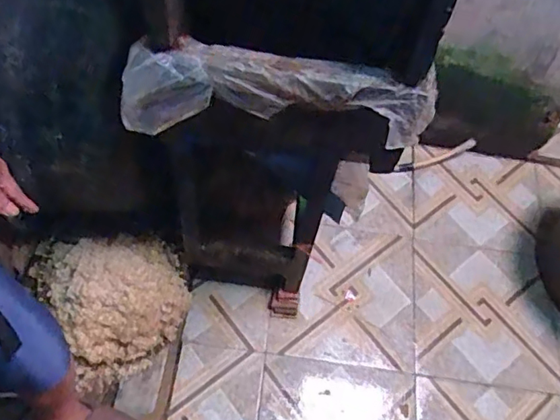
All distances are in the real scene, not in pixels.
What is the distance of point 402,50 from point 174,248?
2.556ft

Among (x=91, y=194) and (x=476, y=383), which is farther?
(x=476, y=383)

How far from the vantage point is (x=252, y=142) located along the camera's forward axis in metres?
0.818

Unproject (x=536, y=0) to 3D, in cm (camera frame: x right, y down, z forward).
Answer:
(62.9, -51.5, 133.7)

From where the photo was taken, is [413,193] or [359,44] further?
[413,193]

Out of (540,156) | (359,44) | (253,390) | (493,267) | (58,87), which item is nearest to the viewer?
(359,44)

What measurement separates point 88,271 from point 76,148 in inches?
13.50

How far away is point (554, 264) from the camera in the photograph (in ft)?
5.182

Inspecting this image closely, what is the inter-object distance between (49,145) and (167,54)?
0.376 m

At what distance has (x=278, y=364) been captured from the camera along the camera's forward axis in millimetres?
1420

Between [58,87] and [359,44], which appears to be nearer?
[359,44]

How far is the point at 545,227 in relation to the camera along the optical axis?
5.435 feet

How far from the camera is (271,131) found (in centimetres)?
78.0

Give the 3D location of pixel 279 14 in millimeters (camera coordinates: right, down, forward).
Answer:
(-1, -292, 799)

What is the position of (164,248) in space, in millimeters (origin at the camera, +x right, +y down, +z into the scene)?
(-284, 93, 1306)

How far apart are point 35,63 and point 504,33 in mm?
1143

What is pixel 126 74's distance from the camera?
0.703 m

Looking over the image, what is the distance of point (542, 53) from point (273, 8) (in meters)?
0.957

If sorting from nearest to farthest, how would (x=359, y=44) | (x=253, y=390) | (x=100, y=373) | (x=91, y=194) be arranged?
(x=359, y=44)
(x=91, y=194)
(x=100, y=373)
(x=253, y=390)

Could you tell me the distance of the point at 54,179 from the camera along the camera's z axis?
1006 mm

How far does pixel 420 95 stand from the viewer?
0.714 metres

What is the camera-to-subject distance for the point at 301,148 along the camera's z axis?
0.806 metres

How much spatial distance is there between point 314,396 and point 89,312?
61.2 cm
